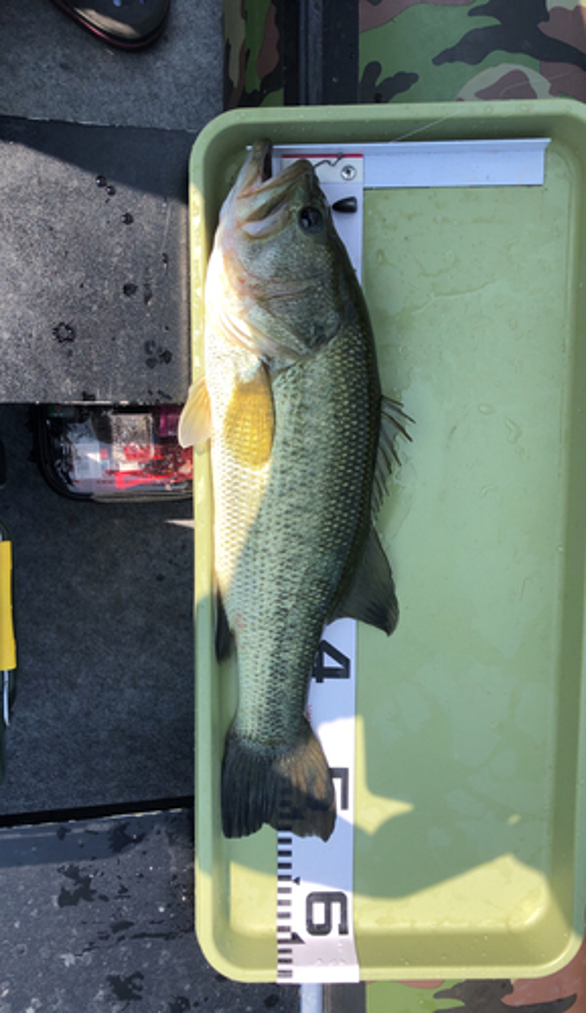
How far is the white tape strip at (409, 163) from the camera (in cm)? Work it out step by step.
Edges: (271, 167), (544, 162)
Real size ≈ 19.8 cm
Apparent size = √((544 - 271)² + (167 - 162)²) = 273 px
Focal length ≈ 640 px
Depth = focal length × real size / apparent size = 640 × 19.8 / 273 = 46.4 cm
